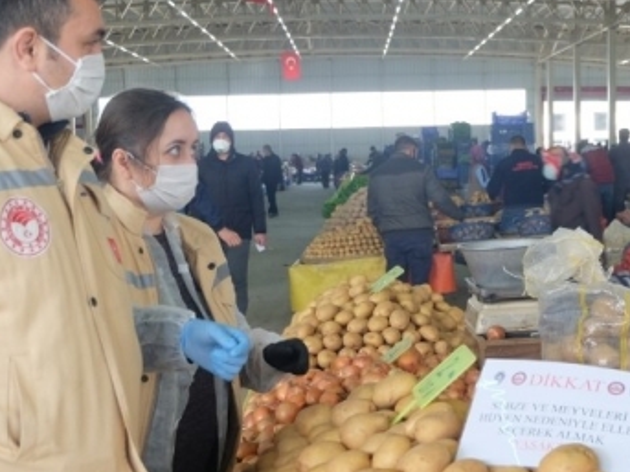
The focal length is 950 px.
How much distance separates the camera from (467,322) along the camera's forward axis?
516 centimetres

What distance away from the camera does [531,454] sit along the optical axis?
1784 millimetres

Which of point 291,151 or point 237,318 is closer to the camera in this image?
point 237,318

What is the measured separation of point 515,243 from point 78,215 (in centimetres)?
506

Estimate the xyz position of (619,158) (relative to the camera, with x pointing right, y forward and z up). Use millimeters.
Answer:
(4314, 13259, 1092)

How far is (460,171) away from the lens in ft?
55.4

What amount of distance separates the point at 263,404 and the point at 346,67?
133 feet

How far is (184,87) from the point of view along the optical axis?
42542 mm

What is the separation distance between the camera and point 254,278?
12.3 m

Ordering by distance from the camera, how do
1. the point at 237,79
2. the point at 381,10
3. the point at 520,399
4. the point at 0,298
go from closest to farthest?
the point at 0,298 → the point at 520,399 → the point at 381,10 → the point at 237,79

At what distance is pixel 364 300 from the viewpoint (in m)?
4.56

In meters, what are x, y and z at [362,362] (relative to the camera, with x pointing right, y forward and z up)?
(0.17, 3.34, -0.45)

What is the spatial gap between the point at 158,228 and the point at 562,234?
86.3 inches

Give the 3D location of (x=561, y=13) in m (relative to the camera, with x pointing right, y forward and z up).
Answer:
(8.47, 32.67, 7.62)

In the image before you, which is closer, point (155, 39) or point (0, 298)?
point (0, 298)

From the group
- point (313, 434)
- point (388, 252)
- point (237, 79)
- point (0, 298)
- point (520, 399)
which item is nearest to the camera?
point (0, 298)

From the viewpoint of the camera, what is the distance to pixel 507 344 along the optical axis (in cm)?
475

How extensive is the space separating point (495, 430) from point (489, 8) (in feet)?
110

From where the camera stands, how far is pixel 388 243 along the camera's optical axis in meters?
8.39

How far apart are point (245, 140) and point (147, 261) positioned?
1637 inches

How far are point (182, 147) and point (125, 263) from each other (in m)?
0.52

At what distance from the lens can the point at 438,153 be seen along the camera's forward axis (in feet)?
54.6

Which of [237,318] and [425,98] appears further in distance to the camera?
[425,98]
